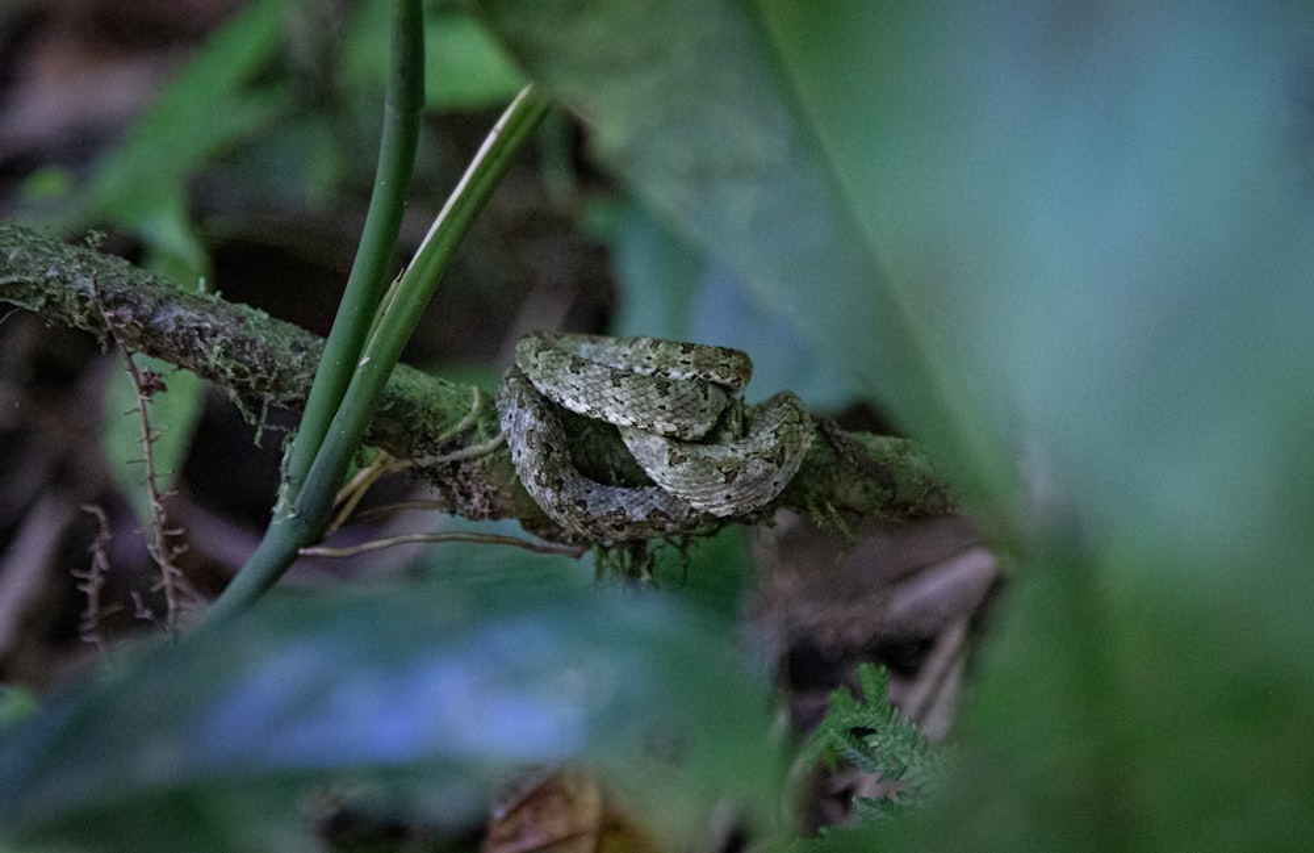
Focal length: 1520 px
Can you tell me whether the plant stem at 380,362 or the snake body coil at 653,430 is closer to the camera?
the plant stem

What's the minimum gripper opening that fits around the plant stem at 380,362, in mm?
10 mm

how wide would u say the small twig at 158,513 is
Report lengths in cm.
0.4 cm

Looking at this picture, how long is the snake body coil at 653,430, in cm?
10.3 cm

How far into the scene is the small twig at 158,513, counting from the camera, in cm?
48.9 cm

